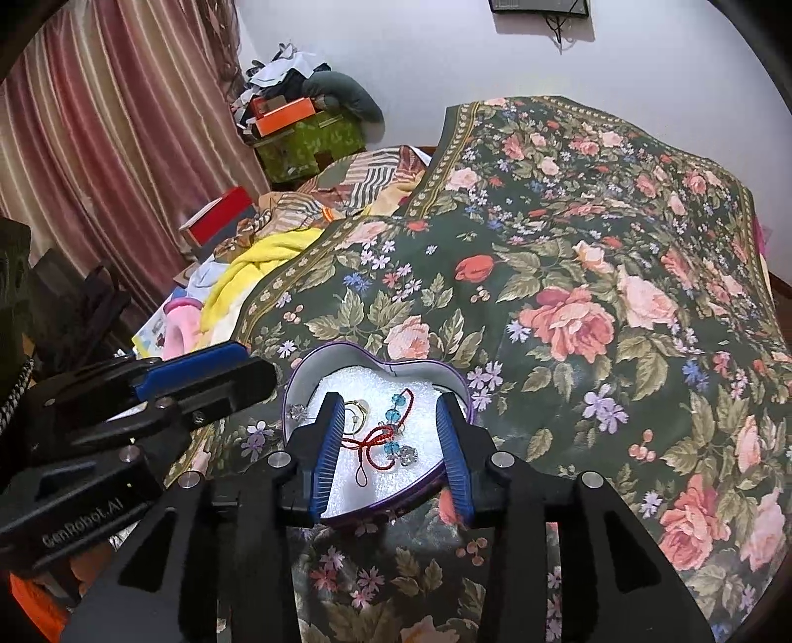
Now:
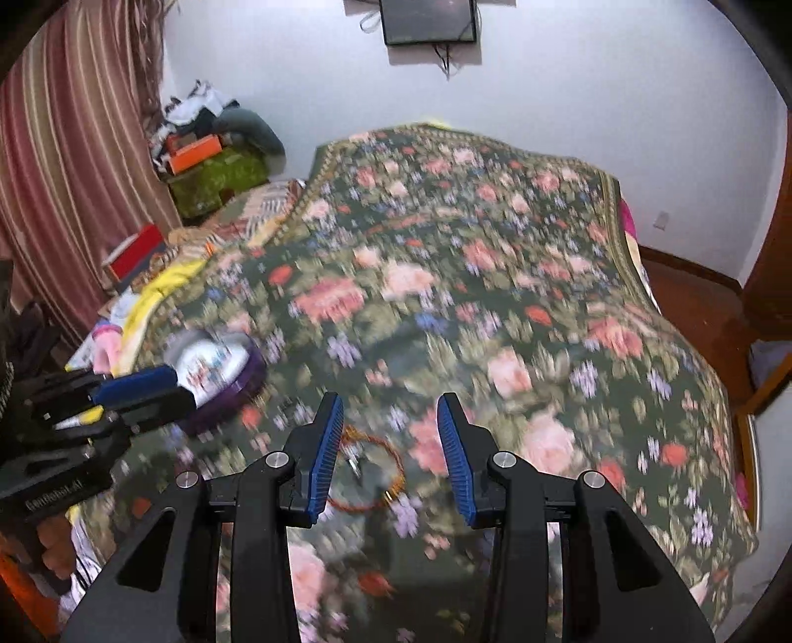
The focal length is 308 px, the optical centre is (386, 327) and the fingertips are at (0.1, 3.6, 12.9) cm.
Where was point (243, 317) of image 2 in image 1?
[411, 320]
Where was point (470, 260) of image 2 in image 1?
[675, 276]
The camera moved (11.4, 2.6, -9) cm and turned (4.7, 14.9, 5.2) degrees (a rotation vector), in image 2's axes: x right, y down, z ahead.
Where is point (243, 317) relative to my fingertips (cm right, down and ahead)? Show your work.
Match in image 1: (411, 320)
Lens distortion: too large to triangulate
Depth by eye ≈ 29.5 cm
Right of the camera ≈ -14.8 cm
Down from the camera ≈ -1.0 cm
Offset = (right, down, depth) − fingertips = (-14.8, -1.0, 29.5) − (0.1, 3.6, 12.9) = (-14.9, -4.6, 16.6) cm
Is that point where the fingertips would close? no
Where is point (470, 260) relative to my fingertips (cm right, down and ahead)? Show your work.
Match in image 1: (675, 276)
Lens distortion: too large to triangulate
Depth by eye ≈ 34.3 cm
Right of the camera ≈ 9.8 cm
Down from the camera ≈ -7.7 cm
Offset = (right, down, depth) − fingertips = (9.8, -7.7, 34.3) − (0.1, 3.6, 12.9) = (9.7, -11.3, 21.4) cm
Is that point where the fingertips would close? no
